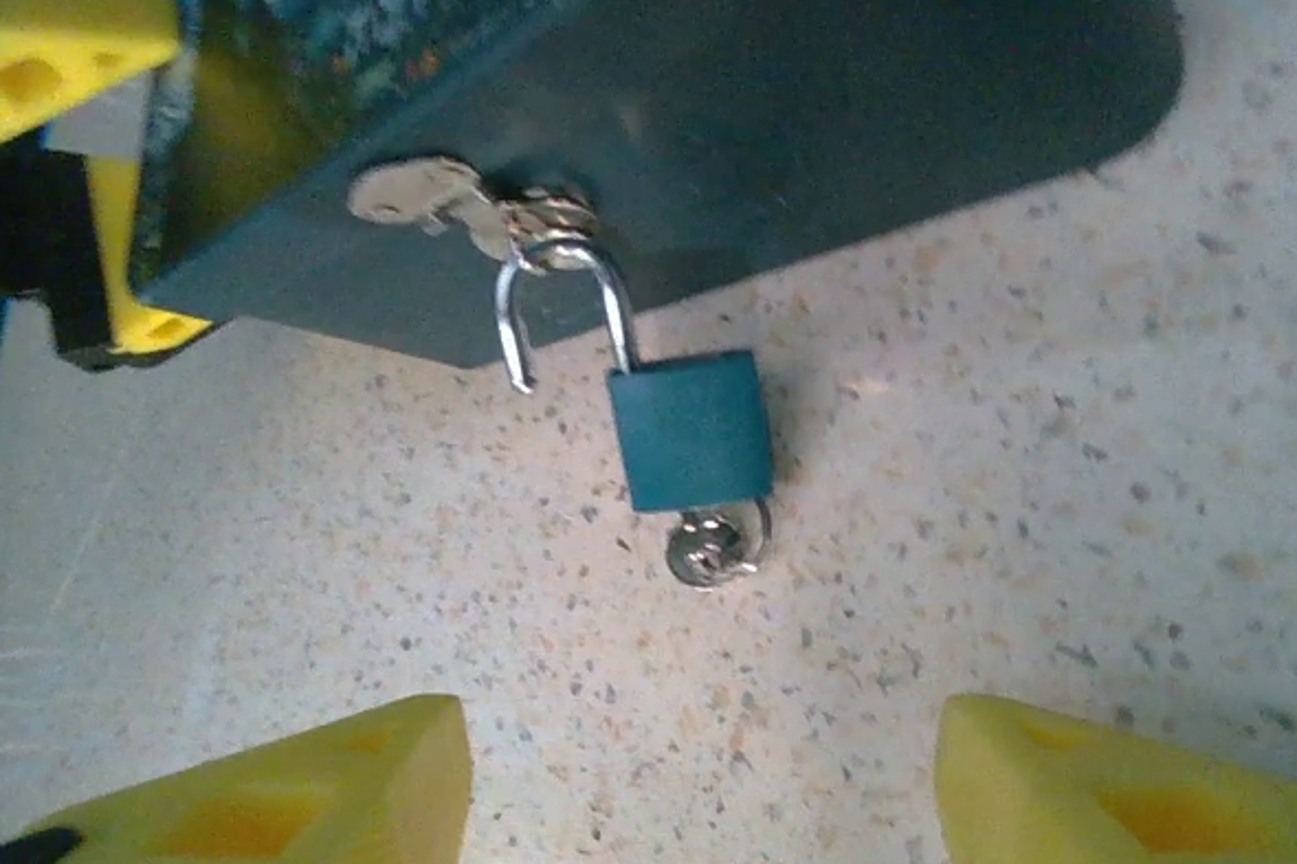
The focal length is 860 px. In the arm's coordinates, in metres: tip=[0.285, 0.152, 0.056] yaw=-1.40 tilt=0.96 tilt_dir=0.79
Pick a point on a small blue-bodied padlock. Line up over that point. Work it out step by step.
Small blue-bodied padlock: pixel (693, 421)
Where the gripper would land: (901, 714)
Gap right in the image ≈ -0.022 m
Gap up in the image ≈ 0.045 m
Image right, in the arm's axes = (cos(yaw), sin(yaw)) = (cos(-1.40), sin(-1.40)) = (0.170, -0.985)
Image up, in the arm's axes = (-sin(yaw), cos(yaw)) = (0.985, 0.170)
Move = gap right × image right + gap up × image up = -0.022 × (0.170, -0.985) + 0.045 × (0.985, 0.170) = (0.041, 0.029) m
Goal = tip + move = (0.285, 0.152) + (0.041, 0.029) = (0.326, 0.181) m
Distance to move = √(0.041² + 0.029²) = 0.050 m
Lined up to begin with (within 0.02 m)? 0.050 ≥ 0.02, so no
